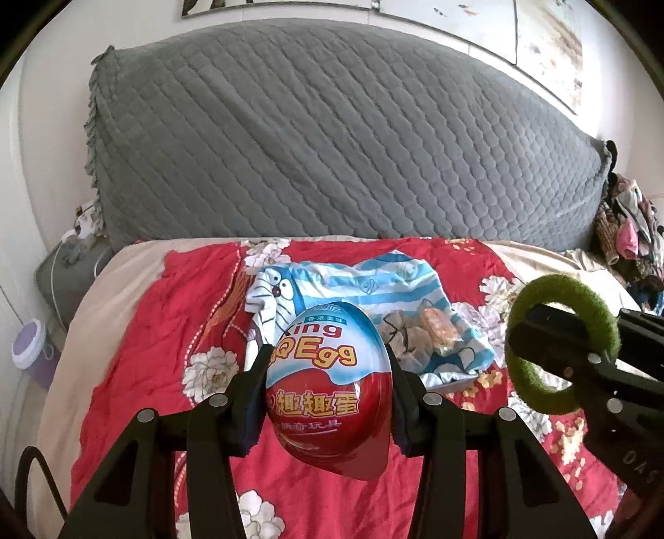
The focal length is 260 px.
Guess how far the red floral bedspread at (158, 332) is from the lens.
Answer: Its depth is about 33.7 cm.
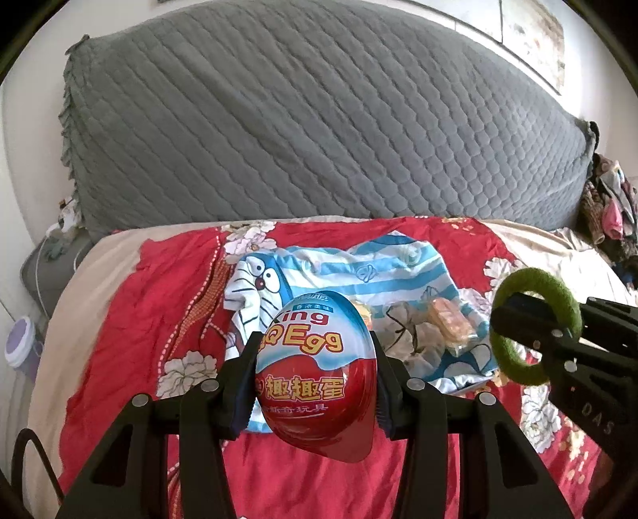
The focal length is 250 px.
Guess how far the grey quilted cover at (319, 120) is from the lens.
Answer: Its depth is about 44.8 cm.
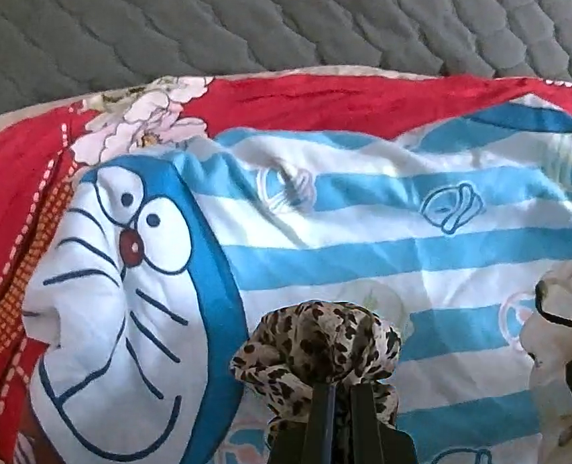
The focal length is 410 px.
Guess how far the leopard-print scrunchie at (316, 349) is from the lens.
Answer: Its depth is about 12.5 cm.
